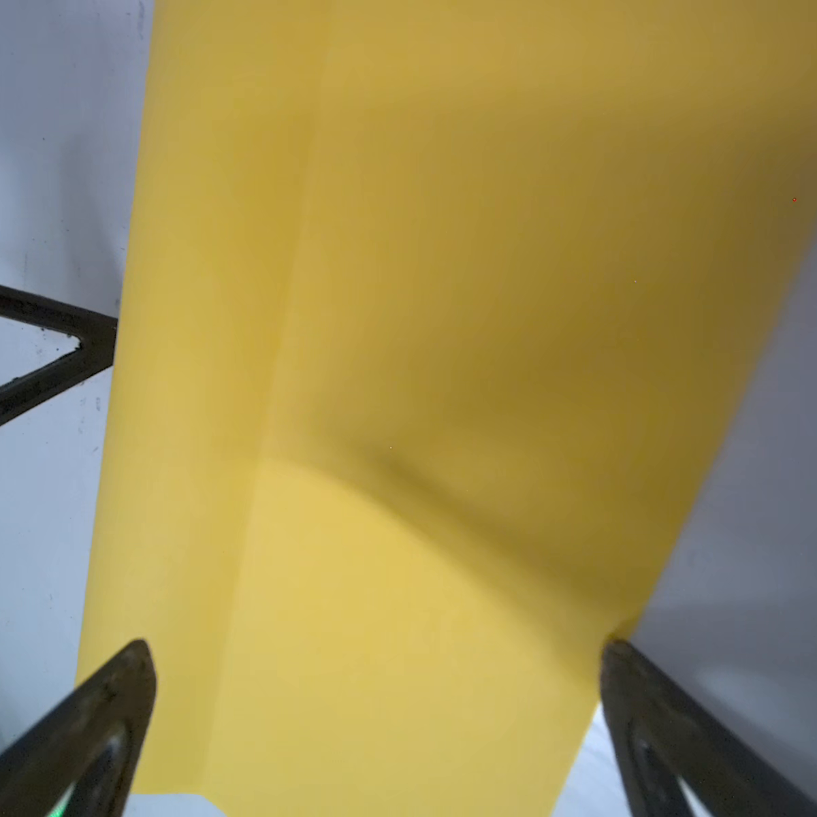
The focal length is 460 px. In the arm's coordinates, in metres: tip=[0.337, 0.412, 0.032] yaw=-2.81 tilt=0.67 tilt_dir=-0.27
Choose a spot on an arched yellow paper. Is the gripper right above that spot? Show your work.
Arched yellow paper: pixel (475, 216)
Going straight down, the gripper lands at: (432, 604)
Gap right in the image ~ 0.009 m
Gap up in the image ~ 0.089 m
Image right, in the arm's axes = (cos(yaw), sin(yaw)) = (cos(-2.81), sin(-2.81)) = (-0.946, -0.326)
Image up, in the arm's axes = (-sin(yaw), cos(yaw)) = (0.326, -0.946)
Move = gap right * image right + gap up * image up = 0.009 * (-0.946, -0.326) + 0.089 * (0.326, -0.946) = (0.020, -0.087) m
Goal = tip + move = (0.337, 0.412) + (0.020, -0.087) = (0.357, 0.325) m
Length of the move = sqrt(0.020**2 + (-0.087)**2) = 0.089 m
Lined up (within 0.02 m)? 0.089 >= 0.02, so no
